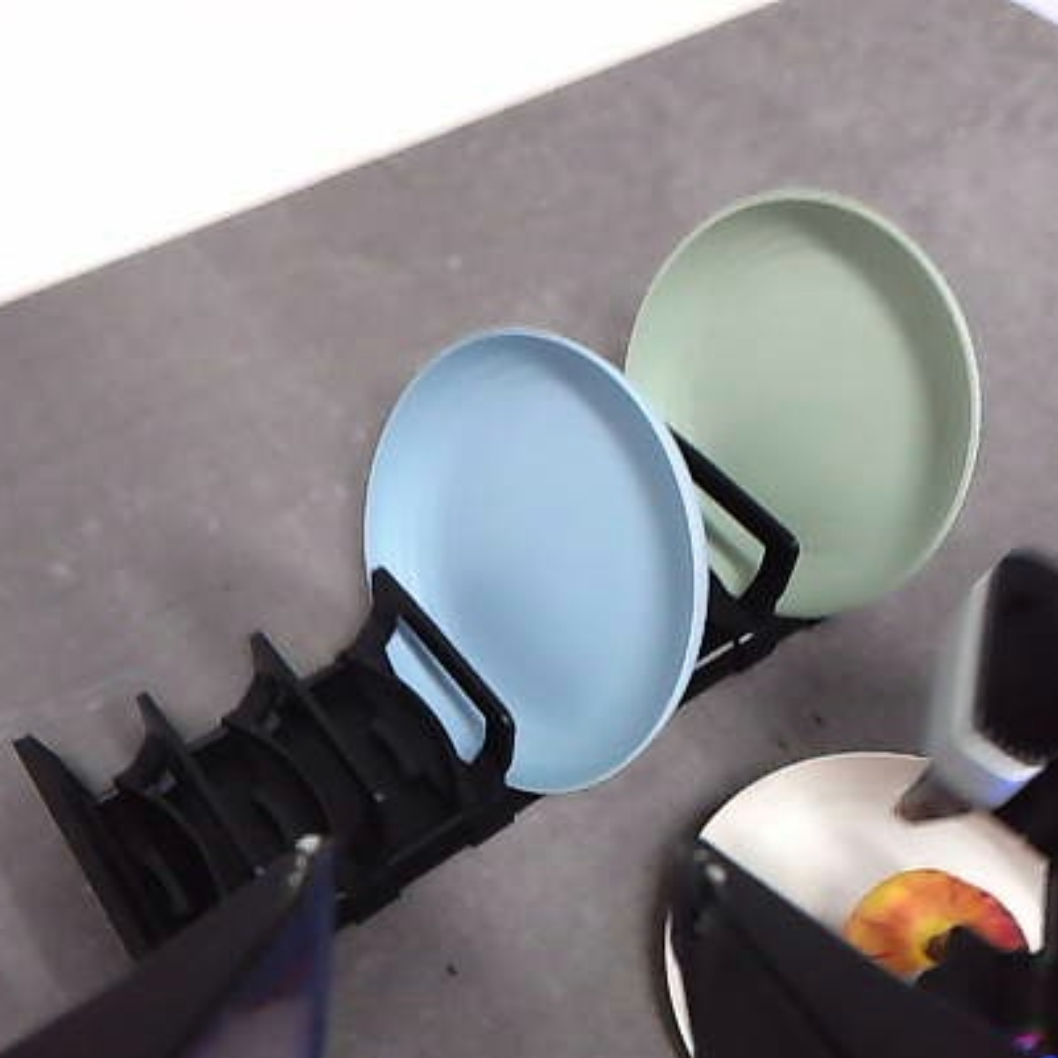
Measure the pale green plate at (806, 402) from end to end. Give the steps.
Actual span: about 19.3 cm
Edge pixels: (717, 214), (928, 555)
Span in the image = sqrt((928 - 717)^2 + (555 - 214)^2) = 401 px
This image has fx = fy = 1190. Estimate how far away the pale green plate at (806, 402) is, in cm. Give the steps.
Depth = focal length * actual span / span in the image = 1190 * 19.3 / 401 = 57.3 cm
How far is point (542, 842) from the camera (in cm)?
55.7
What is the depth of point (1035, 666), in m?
0.343
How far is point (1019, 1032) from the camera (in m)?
0.358
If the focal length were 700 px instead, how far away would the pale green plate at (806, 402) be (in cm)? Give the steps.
Depth = focal length * actual span / span in the image = 700 * 19.3 / 401 = 33.7 cm
